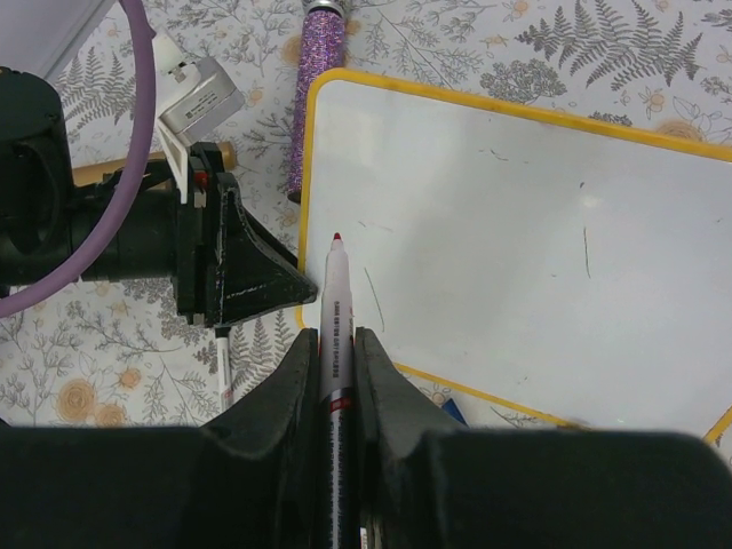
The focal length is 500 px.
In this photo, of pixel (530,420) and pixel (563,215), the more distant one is pixel (530,420).
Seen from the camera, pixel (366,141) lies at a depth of 29.9 cm.
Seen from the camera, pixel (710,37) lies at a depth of 45.3 cm.
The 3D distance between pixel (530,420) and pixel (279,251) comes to 23.2 cm.
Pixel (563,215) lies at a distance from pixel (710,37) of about 31.3 cm.
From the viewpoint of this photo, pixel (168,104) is 25.0 cm away.
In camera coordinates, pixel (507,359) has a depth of 34.5 cm.
